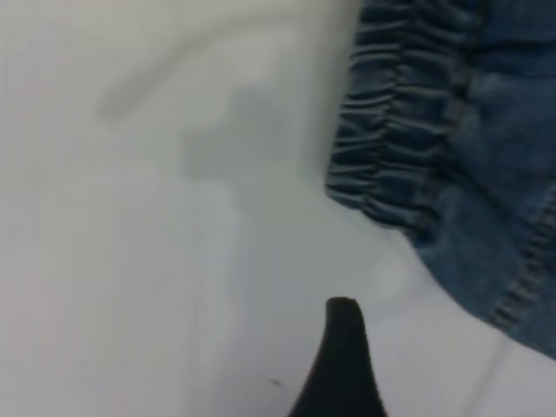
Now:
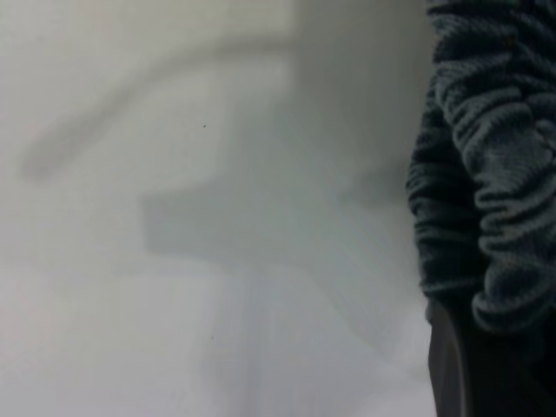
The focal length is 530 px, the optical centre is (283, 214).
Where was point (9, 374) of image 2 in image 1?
[44, 223]
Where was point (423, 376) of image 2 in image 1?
[376, 241]
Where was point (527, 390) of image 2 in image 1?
on the gripper
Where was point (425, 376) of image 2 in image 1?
[377, 241]
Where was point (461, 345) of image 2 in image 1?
on the gripper
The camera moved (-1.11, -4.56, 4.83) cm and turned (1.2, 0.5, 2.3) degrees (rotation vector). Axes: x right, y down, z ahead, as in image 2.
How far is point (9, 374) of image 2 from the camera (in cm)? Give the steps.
Match in image 1: (44, 223)
Lens distortion: small
With the camera's turn undone = (44, 223) rotated by (-1.2, -0.5, -2.3) degrees = (39, 244)
Disparity in y = 244 - 374 = -130 px
Pixels from centre = 244 - 214 = 30 px
Depth = (focal length × move down - pixels from centre × move ahead) / disparity = (530 × (-4.56) - 30 × 4.83) / (-130) = (-2416.8 - 144.9) / (-130) = -2561.7 / (-130) = 19.7 cm
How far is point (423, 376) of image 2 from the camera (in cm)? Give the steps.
Match in image 1: (376, 241)
Lens distortion: small
With the camera's turn undone = (376, 241) rotated by (-1.2, -0.5, -2.3) degrees = (373, 248)
Disparity in y = 248 - 376 = -128 px
Pixels from centre = 248 - 214 = 34 px
Depth = (focal length × move down - pixels from centre × move ahead) / disparity = (530 × (-4.56) - 34 × 4.83) / (-128) = (-2416.8 - 164.22) / (-128) = -2581.02 / (-128) = 20.2 cm
